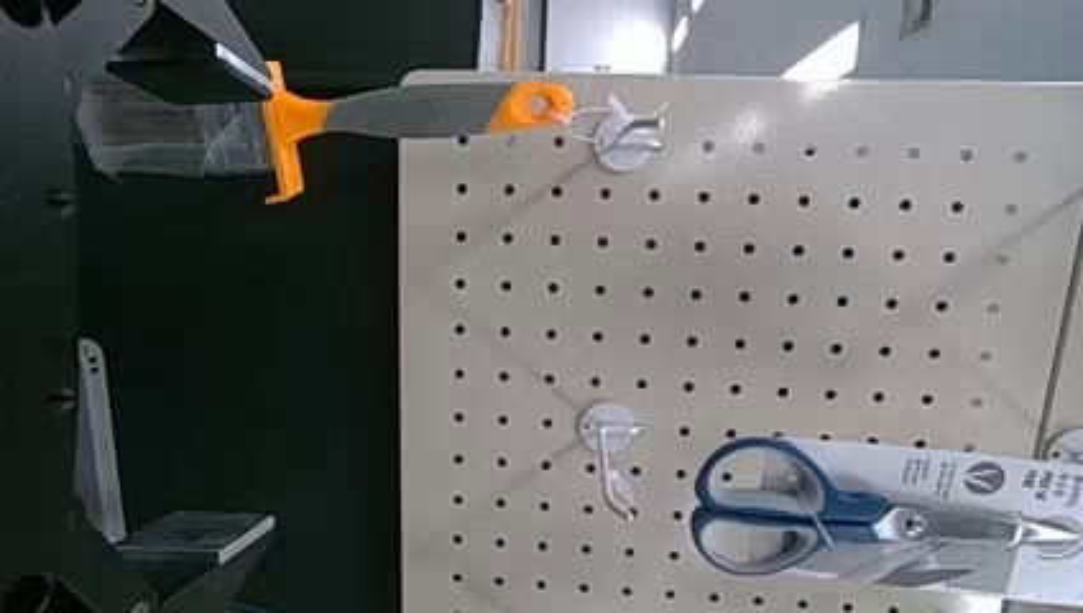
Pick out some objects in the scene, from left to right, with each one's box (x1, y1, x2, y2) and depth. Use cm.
beige pegboard: [401, 74, 1083, 613], 32.6 cm
white wall hook: [580, 401, 644, 521], 34.7 cm
white wall hook: [593, 95, 667, 174], 32.0 cm
blue-handled scissors: [692, 437, 1080, 575], 25.0 cm

